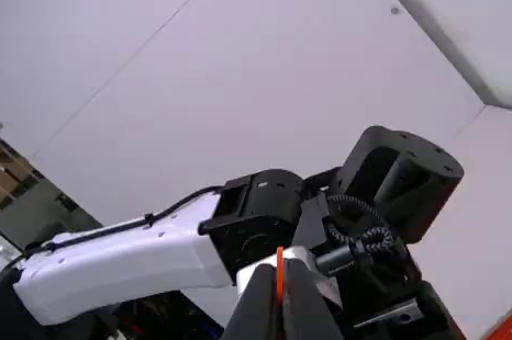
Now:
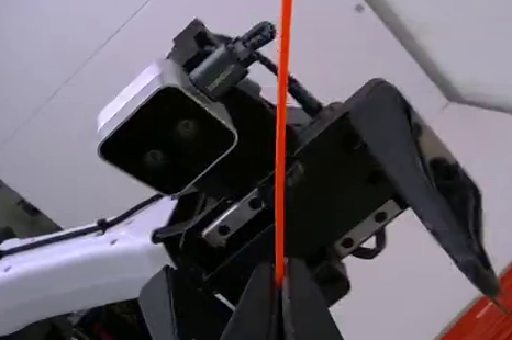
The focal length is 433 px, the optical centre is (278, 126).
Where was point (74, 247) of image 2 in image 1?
[123, 240]
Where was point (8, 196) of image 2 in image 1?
[47, 191]
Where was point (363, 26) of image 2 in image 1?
[398, 29]
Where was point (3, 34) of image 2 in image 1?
[49, 36]
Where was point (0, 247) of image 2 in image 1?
[53, 240]
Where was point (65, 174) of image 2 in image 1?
[103, 172]
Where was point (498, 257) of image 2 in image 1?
out of view
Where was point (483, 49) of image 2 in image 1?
out of view
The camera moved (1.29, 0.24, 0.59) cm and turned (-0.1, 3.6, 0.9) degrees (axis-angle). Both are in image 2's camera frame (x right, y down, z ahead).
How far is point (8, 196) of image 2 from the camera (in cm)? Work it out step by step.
Match in image 1: (47, 191)
Lens distortion: small
Corrected for the turn = (47, 191) rotated by (0.1, -3.6, -0.9) degrees = (12, 197)
Parallax in x = 12 - 8 = 4 px, too small to triangulate
Depth by eye ≈ 161.8 cm
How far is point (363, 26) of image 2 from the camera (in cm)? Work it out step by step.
Match in image 1: (398, 29)
Lens distortion: small
Corrected for the turn = (398, 29) rotated by (0.1, -3.6, -0.9) degrees = (368, 28)
Parallax in x = 368 - 363 = 5 px, too small to triangulate
Depth by eye ≈ 90.8 cm
